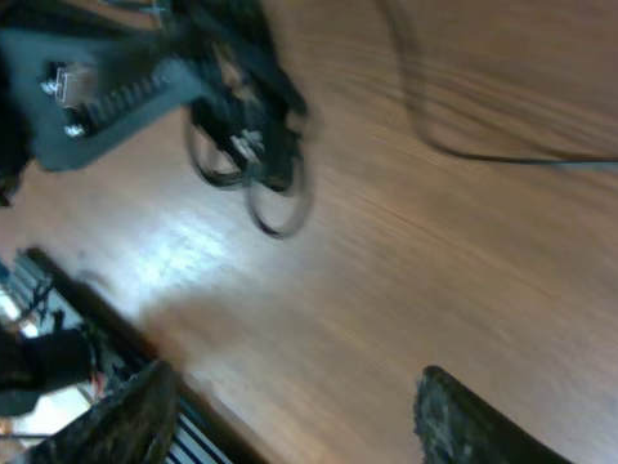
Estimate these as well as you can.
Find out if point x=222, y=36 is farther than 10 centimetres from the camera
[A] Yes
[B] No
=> [A]
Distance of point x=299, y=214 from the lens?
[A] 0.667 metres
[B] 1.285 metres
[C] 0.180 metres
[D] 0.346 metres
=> [D]
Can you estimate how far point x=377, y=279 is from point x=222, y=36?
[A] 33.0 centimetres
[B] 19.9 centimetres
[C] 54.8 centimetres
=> [B]
